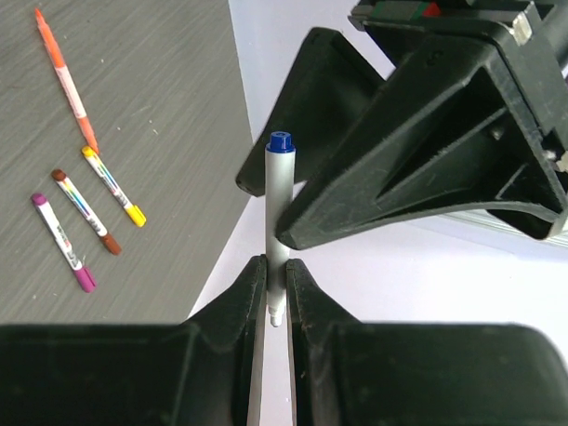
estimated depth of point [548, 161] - 13.9 cm
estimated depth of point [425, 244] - 80.0 cm
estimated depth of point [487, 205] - 13.6 cm
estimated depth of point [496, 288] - 73.1 cm
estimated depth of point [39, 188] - 33.3 cm
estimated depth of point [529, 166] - 13.2 cm
